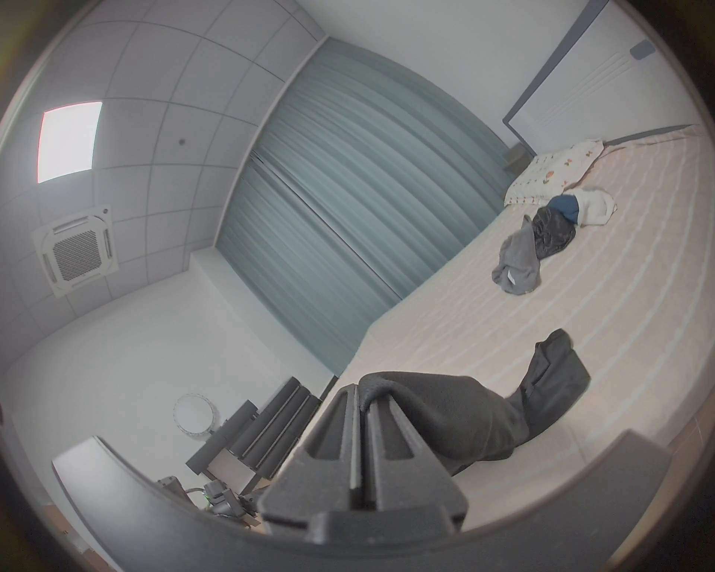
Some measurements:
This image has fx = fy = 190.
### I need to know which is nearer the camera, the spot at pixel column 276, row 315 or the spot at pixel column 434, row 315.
spot at pixel column 434, row 315

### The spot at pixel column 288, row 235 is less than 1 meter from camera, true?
no

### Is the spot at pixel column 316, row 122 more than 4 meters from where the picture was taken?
no

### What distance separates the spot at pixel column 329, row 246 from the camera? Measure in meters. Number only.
2.00

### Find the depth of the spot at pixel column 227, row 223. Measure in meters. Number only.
2.45

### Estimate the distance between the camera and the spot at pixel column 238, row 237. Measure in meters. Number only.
2.46

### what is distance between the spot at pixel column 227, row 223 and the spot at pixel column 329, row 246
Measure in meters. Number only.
1.75

